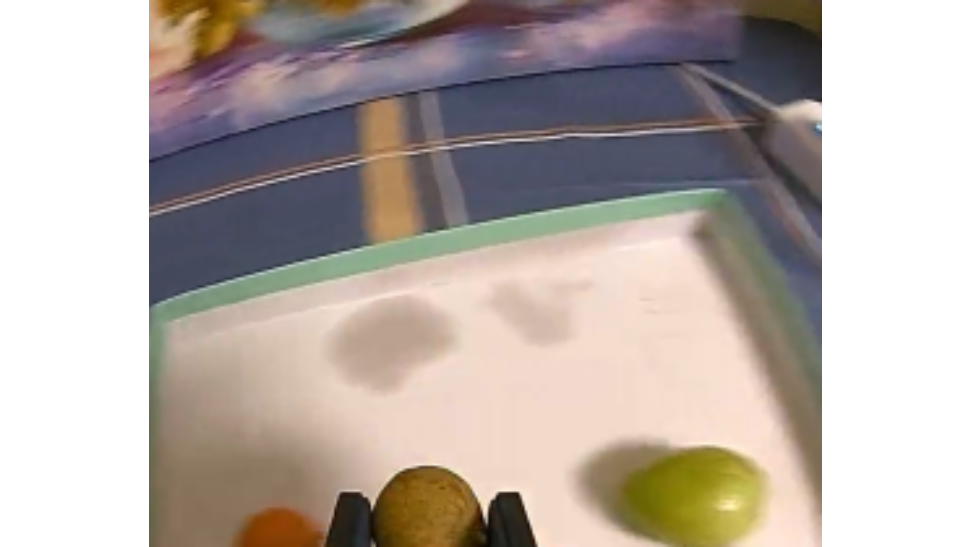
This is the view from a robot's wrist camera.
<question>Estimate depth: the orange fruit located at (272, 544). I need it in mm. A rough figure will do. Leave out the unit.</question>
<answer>177</answer>
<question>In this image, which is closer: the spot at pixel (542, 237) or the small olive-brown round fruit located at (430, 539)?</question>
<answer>small olive-brown round fruit located at (430, 539)</answer>
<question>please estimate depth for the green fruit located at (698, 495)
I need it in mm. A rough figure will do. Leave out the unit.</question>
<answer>179</answer>
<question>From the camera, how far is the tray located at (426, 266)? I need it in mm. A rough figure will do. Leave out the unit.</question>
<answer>279</answer>
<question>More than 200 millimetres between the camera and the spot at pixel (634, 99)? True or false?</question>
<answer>true</answer>
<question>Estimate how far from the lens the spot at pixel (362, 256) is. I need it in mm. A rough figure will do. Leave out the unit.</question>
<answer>268</answer>
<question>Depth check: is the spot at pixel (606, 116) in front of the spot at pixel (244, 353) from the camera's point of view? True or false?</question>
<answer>false</answer>
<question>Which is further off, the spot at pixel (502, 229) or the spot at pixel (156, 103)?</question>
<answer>spot at pixel (156, 103)</answer>
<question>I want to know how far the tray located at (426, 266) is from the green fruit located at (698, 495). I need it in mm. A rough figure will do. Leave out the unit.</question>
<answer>161</answer>
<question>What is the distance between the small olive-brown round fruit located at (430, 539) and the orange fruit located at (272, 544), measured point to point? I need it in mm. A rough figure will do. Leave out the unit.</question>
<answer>104</answer>
